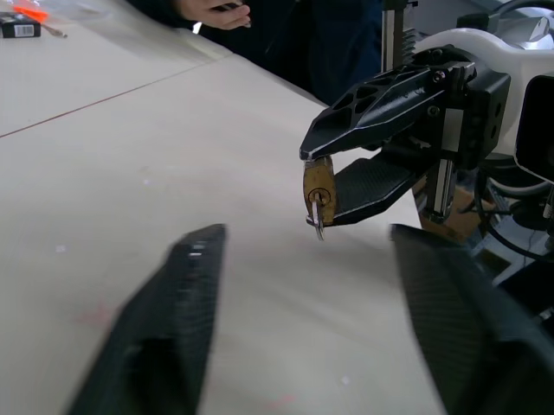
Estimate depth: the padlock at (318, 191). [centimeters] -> Approx. 11.7 centimeters.
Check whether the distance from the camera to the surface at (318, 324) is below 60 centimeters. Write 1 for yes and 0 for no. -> 1
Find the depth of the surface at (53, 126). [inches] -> Approx. 10.7 inches.
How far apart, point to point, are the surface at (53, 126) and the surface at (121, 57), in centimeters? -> Approx. 21.2 centimeters.
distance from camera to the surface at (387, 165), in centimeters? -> Approx. 16.5 centimeters.
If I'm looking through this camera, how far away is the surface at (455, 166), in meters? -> Approx. 0.158 meters.
